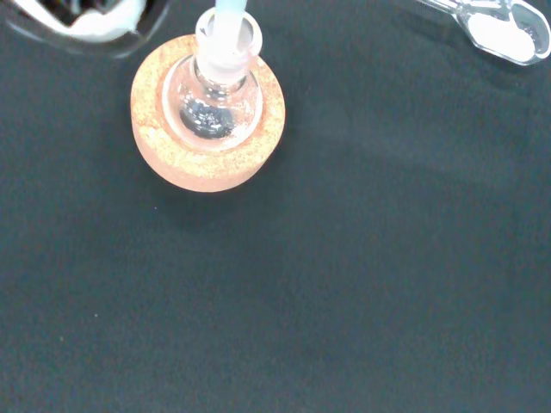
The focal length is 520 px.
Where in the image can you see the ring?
[207, 158]

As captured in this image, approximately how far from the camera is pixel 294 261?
293 millimetres

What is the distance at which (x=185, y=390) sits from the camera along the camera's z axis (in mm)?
266

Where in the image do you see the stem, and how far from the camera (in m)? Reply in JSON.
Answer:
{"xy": [230, 20], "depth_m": 0.203}

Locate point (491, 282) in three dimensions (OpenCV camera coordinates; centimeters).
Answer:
(12.9, 4.6, 32.1)

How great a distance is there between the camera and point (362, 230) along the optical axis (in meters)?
0.307

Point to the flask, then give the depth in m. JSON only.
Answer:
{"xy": [214, 103], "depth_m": 0.251}

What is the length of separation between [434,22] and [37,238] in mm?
275

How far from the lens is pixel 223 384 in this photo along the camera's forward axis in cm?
27.1

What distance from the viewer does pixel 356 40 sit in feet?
1.089

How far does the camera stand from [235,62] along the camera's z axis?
219mm

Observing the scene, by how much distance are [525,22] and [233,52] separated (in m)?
0.238

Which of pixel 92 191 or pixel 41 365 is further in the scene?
pixel 92 191

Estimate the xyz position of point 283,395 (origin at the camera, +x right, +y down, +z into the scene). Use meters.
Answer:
(0.003, 0.099, 0.277)

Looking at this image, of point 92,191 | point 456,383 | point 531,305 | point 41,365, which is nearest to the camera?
point 41,365

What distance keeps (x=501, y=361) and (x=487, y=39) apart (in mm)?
207

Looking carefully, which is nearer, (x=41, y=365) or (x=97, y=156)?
(x=41, y=365)

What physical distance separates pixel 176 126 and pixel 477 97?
0.663ft

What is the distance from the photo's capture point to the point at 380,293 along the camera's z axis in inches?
11.88

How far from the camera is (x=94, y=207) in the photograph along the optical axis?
0.272m
